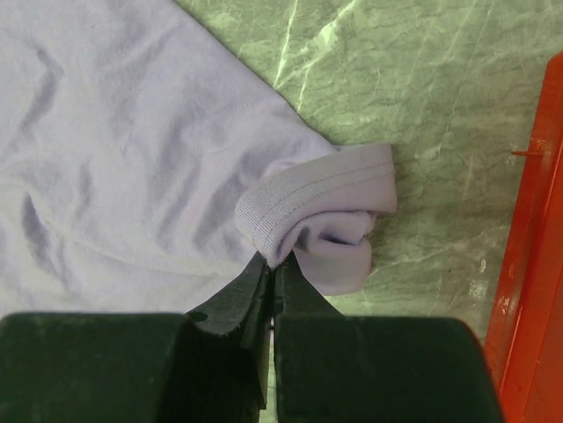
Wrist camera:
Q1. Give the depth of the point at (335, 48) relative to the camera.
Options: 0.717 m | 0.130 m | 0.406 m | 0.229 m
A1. 0.229 m

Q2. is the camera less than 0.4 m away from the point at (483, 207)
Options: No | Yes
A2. Yes

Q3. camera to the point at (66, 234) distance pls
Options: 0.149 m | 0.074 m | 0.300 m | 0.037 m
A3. 0.300 m

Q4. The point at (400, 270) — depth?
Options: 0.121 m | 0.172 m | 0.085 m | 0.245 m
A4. 0.245 m

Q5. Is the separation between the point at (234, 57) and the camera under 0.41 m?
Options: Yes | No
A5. Yes

